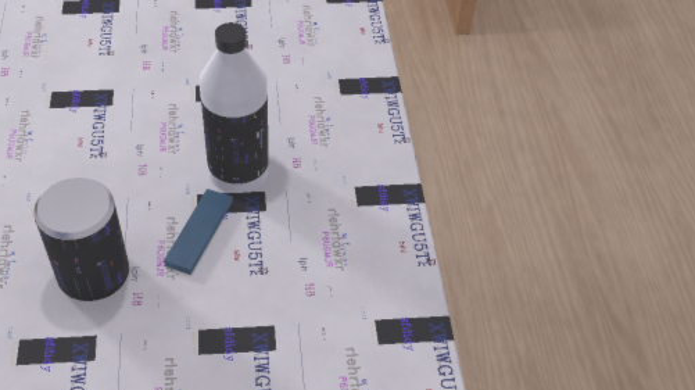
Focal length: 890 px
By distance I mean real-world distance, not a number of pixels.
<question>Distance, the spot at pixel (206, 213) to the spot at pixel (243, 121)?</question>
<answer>approximately 11.3 centimetres</answer>
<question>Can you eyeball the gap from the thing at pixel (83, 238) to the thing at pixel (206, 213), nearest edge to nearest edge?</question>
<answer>approximately 3.5 centimetres</answer>
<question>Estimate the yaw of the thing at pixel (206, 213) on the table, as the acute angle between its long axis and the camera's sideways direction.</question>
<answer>approximately 71°</answer>
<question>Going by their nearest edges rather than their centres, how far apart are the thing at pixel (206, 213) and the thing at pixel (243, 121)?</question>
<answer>approximately 1.2 centimetres</answer>
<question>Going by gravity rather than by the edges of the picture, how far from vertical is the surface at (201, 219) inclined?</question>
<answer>approximately 90°</answer>
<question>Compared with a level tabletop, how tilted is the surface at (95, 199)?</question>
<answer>approximately 0°</answer>
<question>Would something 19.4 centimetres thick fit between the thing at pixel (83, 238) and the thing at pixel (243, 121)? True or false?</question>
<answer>false</answer>
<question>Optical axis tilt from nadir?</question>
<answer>approximately 41°</answer>
